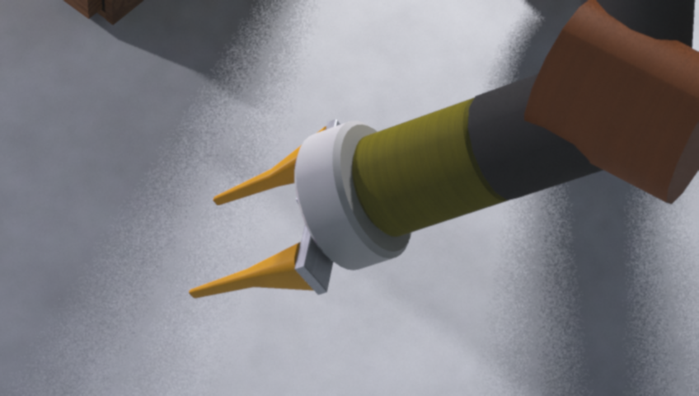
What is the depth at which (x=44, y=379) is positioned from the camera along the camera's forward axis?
128.1 centimetres

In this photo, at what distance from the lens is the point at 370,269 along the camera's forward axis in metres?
1.335

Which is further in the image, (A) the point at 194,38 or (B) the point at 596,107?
(A) the point at 194,38

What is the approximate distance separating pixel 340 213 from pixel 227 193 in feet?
0.355

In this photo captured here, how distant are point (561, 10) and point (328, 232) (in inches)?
17.27

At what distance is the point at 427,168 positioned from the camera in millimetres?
1046

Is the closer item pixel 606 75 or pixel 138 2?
pixel 606 75

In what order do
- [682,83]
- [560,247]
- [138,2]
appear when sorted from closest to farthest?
[682,83] → [560,247] → [138,2]

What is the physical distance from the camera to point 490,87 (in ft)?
4.654

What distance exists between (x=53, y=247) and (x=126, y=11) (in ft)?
0.595

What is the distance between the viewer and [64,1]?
143.1 cm

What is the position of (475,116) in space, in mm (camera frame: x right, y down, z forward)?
(57, -37, 1037)

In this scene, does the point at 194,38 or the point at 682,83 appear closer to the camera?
the point at 682,83

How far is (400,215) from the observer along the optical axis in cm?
106.2

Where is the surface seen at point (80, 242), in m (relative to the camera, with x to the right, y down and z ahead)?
(-0.157, 0.026, 1.336)

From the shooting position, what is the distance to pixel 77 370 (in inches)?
50.59

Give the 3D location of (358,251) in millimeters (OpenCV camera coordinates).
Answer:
(4, 25, 1071)

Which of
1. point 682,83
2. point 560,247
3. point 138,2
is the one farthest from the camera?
point 138,2

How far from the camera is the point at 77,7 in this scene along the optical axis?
1.424 meters

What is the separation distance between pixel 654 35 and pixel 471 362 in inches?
13.58

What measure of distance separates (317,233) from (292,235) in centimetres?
27.8

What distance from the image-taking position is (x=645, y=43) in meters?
0.999

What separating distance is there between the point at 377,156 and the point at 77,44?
0.412m
